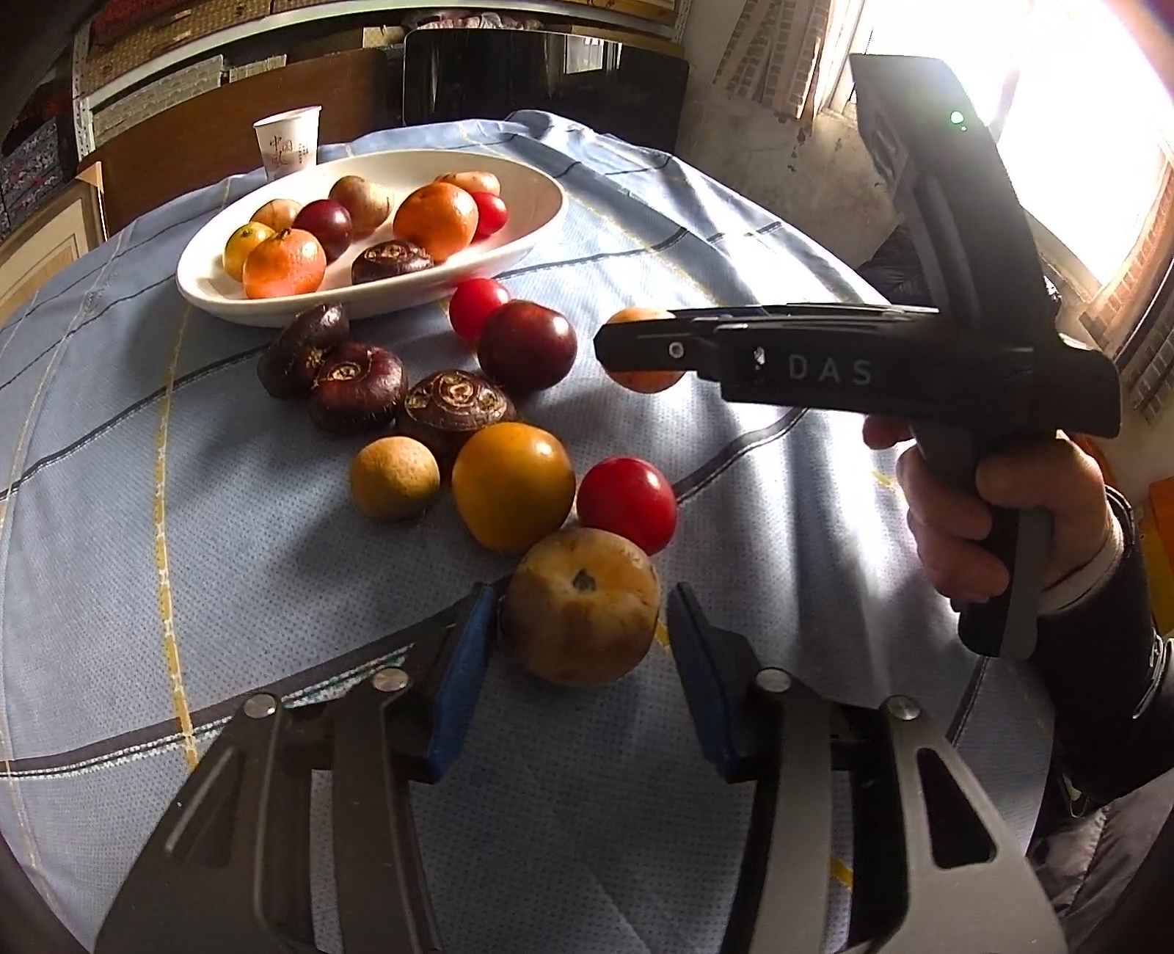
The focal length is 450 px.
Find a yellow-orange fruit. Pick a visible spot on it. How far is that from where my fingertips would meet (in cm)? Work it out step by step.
Where the fingertips would meet: pixel (579, 601), depth: about 13.1 cm
Yellow-orange fruit: pixel (512, 486), depth: about 12.2 cm
Ahead = object depth - fingertip depth = 12.2 - 13.1 = -0.9 cm
Right of the fingertips: about -1.8 cm
Down from the fingertips: about -3.4 cm
Total distance = sqrt(ahead^2 + right^2 + down^2) = sqrt((-0.9)^2 + (-1.8)^2 + (-3.4)^2) = 4.0 cm
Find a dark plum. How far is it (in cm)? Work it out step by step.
Pixel: (527, 346)
Edge pixels: (489, 316), (564, 378)
Size in the image = sqrt((564 - 489)^2 + (378 - 316)^2) = 97 px
Physical size: about 3.8 cm
Distance from the camera = focal length * physical size / size in the image = 450 * 3.8 / 97 = 17.6 cm
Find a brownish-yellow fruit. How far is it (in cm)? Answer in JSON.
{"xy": [580, 632], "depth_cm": 10.4}
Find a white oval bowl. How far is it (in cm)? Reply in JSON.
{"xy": [525, 213], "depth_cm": 26.1}
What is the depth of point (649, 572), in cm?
11.8
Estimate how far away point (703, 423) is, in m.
0.192
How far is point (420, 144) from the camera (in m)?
0.407
